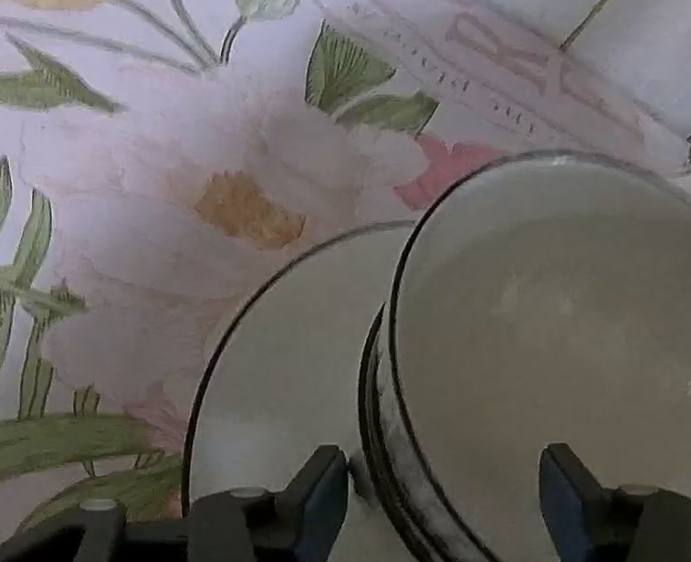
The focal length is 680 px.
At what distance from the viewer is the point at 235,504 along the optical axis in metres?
0.100

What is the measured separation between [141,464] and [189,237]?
9.4 cm

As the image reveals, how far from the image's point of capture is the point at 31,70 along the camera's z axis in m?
0.282

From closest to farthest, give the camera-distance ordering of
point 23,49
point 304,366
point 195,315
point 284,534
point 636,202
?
point 284,534, point 636,202, point 304,366, point 195,315, point 23,49

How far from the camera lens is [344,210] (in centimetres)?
30.7

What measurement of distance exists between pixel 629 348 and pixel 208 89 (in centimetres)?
22.8

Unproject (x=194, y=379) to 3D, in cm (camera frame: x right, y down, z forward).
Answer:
(-5.5, 3.5, 24.1)

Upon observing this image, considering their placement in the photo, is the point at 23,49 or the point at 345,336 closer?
the point at 345,336

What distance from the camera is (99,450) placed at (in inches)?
8.47

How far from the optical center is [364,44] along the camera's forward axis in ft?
1.230

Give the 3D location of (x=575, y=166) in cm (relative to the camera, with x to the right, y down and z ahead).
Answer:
(5.7, -2.9, 16.5)

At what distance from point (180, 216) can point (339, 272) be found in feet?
0.286

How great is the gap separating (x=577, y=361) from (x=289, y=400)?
8.1 cm

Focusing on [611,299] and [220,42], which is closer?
[611,299]

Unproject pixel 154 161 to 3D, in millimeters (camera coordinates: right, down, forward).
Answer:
(-82, -51, 283)

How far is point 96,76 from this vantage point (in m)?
0.294

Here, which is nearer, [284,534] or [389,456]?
[284,534]

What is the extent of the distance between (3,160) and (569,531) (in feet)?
0.824

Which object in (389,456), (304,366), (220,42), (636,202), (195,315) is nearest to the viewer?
(389,456)

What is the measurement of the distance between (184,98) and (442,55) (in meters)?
0.169

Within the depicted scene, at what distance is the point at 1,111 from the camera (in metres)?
0.266

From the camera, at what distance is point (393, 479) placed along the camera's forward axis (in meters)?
0.140

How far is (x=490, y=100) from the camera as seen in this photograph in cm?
39.4
